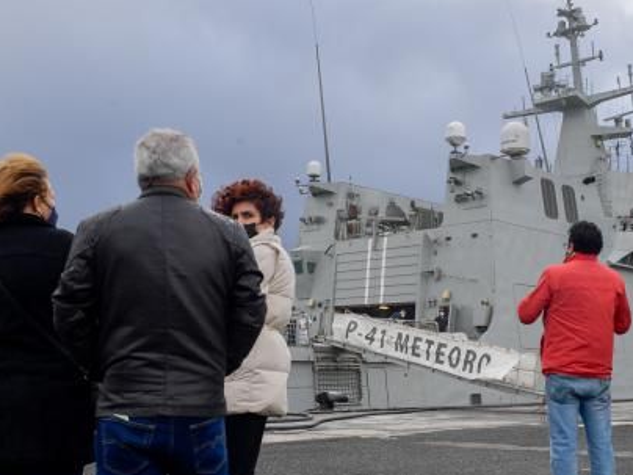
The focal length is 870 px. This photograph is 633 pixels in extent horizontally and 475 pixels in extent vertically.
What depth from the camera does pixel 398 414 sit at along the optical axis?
51.8 ft

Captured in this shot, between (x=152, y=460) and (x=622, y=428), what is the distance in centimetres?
1082

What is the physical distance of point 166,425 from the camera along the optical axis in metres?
2.46

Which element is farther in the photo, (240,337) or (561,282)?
(561,282)

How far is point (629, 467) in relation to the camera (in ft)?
24.6

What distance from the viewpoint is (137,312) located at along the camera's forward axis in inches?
99.2

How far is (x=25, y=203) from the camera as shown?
307 cm

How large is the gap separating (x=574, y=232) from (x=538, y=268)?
56.2ft

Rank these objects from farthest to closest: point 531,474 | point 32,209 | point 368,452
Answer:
point 368,452, point 531,474, point 32,209

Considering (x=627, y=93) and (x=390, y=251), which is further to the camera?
(x=627, y=93)

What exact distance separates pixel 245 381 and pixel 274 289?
0.37 m

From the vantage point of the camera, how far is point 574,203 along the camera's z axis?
2363 centimetres

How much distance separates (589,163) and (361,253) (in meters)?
9.37

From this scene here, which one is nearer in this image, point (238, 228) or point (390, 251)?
point (238, 228)

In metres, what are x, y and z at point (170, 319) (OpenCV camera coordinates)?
(-0.41, 0.23, 2.52)

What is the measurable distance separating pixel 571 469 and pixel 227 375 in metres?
2.50

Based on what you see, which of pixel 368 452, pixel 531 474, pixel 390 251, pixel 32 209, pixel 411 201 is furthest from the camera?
pixel 411 201

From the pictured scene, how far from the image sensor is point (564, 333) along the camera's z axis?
15.6 feet

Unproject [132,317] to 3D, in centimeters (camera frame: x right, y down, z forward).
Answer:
(-52, 23, 252)

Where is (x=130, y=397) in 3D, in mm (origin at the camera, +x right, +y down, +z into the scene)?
(-514, 447, 2468)

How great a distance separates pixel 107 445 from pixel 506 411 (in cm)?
1528

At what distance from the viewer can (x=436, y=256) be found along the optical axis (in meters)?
21.9

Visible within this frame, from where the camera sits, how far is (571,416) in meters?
4.69
